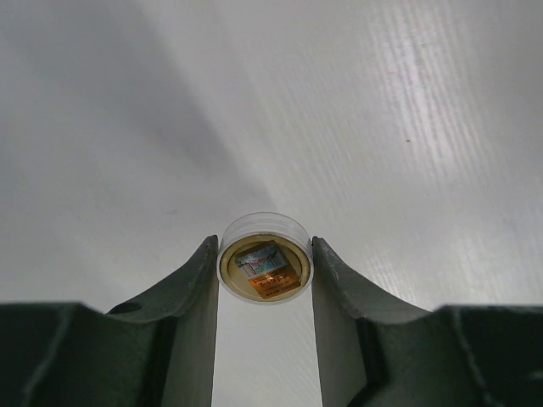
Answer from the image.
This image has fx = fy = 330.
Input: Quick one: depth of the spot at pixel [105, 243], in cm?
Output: Estimated at 19.0 centimeters.
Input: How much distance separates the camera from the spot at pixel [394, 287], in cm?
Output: Looks like 21.4 centimeters.
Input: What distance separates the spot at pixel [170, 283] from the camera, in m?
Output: Around 0.094 meters.
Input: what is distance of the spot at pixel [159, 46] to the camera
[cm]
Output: The camera is 14.6 centimeters from the spot at pixel [159, 46].
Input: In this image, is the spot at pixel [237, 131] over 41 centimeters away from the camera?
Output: no
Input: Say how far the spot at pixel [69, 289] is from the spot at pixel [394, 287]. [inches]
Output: Looks like 8.1 inches.
